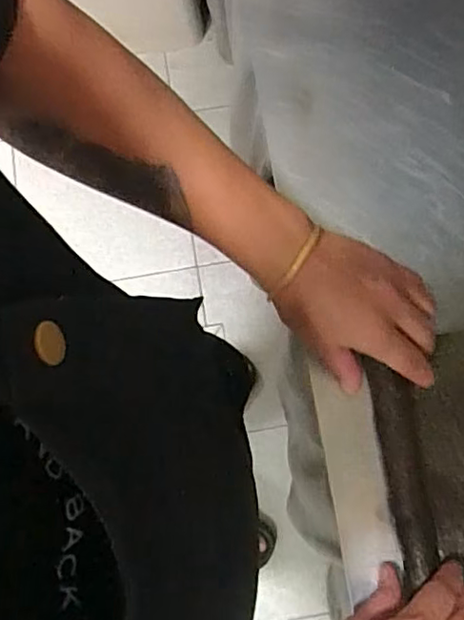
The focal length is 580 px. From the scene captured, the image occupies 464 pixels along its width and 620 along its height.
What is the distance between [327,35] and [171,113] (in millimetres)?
260

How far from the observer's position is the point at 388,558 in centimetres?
44.8

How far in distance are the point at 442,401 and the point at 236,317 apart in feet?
2.869

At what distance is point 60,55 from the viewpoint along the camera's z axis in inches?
13.23

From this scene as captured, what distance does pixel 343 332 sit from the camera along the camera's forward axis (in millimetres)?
406

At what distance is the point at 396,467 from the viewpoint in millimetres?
440

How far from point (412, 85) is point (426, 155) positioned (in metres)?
0.073

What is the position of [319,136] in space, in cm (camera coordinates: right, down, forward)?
(8.5, -15.8, 53.2)

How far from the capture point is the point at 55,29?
332 mm

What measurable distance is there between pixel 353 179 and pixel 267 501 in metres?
0.893

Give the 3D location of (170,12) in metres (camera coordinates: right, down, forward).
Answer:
(-0.120, -0.632, 1.288)

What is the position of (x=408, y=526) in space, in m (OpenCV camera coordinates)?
(0.139, 0.167, 0.431)

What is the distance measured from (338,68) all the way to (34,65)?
0.317 metres

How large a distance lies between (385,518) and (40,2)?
41.9 centimetres

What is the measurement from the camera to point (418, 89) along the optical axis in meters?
0.535

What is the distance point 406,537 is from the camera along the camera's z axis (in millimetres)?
431

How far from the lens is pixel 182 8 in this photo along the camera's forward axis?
129.3 cm

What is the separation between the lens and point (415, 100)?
0.532 meters
